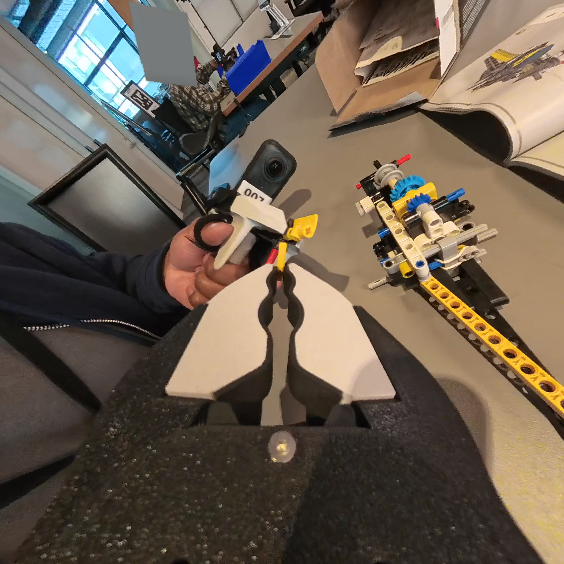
(1) Which has the larger depth value, the spot at pixel (284, 429) or the spot at pixel (42, 107)?
Solution: The spot at pixel (42, 107), it's more distant.
(2) Work out how far the spot at pixel (203, 33) is from the camera's viewpoint. Round it.
Solution: I'd estimate 4.0 m.
(3) Which is nearer to the camera, would you say: the spot at pixel (5, 425) or the spot at pixel (309, 2)?
Solution: The spot at pixel (5, 425), by the look of it.
(4) How far does the spot at pixel (50, 67) lie from the point of view of this shot? Round it.
Solution: Its depth is about 2.8 m.
